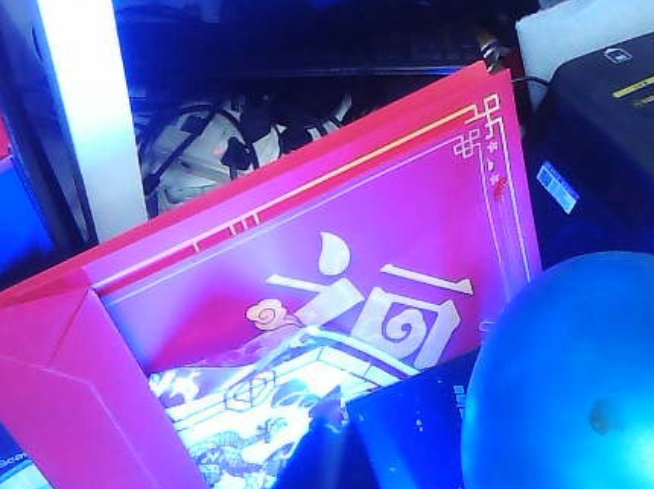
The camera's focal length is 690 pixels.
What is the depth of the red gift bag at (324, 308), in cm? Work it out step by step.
True size ≈ 39.6 cm
Endpoints: (26, 451), (529, 210)
Size in the image = √((529 - 26)² + (451 - 210)²) = 558 px
Distance = focal length × true size / size in the image = 690 × 39.6 / 558 = 49.0 cm
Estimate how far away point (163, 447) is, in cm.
48.5
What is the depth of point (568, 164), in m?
0.634
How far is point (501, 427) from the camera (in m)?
0.329
